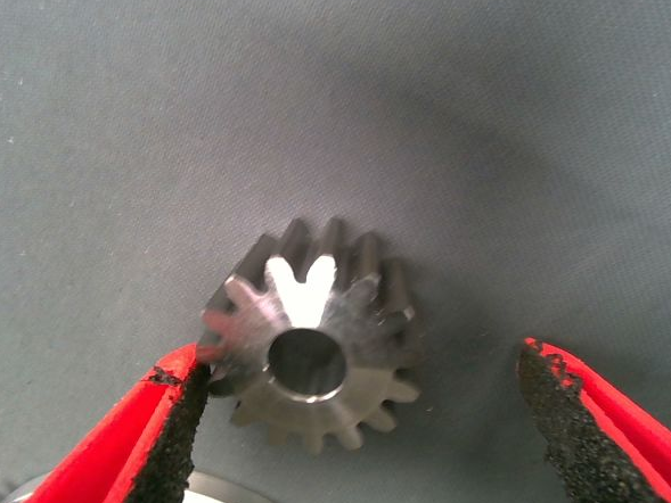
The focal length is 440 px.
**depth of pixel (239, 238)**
Looks like 0.097 m.

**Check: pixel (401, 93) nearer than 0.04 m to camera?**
No.

